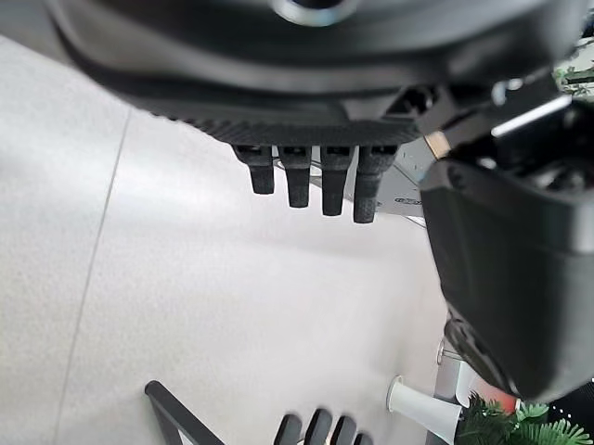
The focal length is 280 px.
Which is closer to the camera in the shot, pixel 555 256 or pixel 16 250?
pixel 555 256

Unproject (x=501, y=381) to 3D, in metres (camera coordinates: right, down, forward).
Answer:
(0.052, 0.042, 0.078)

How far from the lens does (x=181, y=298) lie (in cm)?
68.8

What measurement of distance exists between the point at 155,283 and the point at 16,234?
0.250m

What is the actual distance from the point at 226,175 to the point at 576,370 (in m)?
0.761

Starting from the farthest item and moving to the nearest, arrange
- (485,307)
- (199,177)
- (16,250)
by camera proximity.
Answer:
(199,177), (16,250), (485,307)

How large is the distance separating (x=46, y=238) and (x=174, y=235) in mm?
219

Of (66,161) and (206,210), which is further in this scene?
(206,210)

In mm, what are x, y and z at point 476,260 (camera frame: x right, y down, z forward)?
(38, 7, 66)

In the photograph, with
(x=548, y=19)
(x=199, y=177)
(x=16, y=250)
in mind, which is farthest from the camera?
(x=199, y=177)

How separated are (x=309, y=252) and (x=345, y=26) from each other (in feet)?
3.390

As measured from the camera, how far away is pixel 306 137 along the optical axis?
2.94 inches

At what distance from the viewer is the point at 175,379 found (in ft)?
2.284

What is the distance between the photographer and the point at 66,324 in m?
0.512

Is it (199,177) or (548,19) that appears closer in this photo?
(548,19)

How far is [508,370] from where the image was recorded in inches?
2.88

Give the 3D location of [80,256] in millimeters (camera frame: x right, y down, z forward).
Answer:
(-430, 51, 518)

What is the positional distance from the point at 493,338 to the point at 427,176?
4.5 centimetres

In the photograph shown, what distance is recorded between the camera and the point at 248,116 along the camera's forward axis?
0.062 meters

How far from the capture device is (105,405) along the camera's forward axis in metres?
0.574

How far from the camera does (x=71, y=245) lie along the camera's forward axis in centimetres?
50.6

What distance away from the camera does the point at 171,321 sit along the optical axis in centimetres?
67.1

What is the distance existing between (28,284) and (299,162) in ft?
1.957
